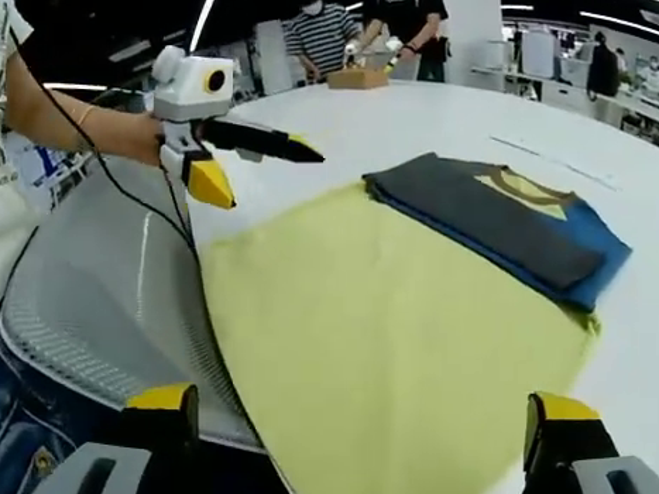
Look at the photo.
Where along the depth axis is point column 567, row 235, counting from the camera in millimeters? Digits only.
247

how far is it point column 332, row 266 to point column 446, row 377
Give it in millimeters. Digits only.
148

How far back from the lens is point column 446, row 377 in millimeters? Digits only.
168

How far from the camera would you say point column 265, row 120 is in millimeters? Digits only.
967

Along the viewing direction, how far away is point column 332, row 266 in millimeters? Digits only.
280

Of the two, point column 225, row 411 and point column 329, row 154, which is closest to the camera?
point column 225, row 411

